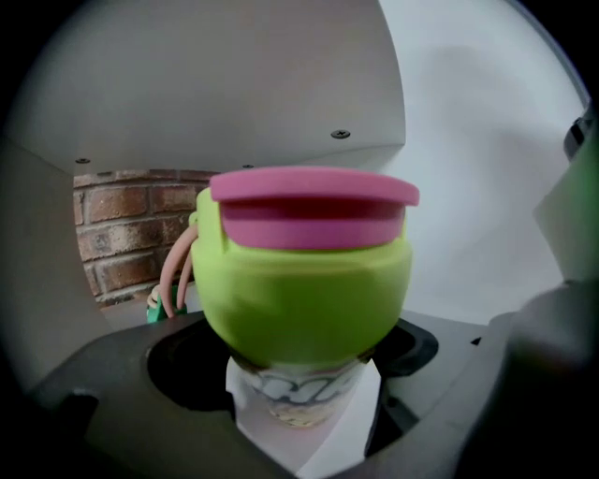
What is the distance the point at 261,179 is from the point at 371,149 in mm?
128

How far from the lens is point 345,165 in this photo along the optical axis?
13.6cm

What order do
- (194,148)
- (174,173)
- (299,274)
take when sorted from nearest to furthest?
(299,274) < (194,148) < (174,173)

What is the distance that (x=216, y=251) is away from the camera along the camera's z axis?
0.159ft

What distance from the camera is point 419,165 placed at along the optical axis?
9.4 cm

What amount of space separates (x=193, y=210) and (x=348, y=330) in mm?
305

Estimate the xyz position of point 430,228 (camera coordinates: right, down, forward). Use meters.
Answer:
(0.117, -0.009, 0.101)

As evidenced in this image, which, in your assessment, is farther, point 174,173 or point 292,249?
point 174,173

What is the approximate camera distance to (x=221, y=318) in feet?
0.17

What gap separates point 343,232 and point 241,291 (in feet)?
0.14

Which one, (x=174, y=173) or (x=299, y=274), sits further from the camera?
(x=174, y=173)

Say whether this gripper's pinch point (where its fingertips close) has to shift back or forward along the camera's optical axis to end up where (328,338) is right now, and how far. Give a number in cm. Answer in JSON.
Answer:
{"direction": "back", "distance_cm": 6.3}

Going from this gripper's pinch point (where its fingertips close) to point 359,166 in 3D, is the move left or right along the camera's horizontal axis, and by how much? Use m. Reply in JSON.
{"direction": "right", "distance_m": 0.052}

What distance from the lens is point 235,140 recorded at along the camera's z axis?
11.4cm

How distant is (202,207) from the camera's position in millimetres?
49

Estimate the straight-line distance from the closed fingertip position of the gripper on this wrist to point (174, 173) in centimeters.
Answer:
30.7

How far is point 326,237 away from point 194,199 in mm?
291

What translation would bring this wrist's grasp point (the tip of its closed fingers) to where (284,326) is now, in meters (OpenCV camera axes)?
(-0.014, -0.021, -0.064)

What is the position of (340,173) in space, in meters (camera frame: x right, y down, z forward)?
(0.013, -0.022, 0.045)

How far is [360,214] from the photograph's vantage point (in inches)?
1.87

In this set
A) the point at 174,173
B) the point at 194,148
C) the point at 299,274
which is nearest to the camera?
the point at 299,274

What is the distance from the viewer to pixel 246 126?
9.6cm

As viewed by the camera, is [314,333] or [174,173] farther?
[174,173]

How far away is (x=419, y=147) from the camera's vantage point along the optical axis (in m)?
0.09

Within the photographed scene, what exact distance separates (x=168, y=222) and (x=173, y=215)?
1.5cm

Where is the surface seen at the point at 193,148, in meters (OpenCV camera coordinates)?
(-0.114, -0.096, 0.113)

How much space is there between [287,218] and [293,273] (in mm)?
18
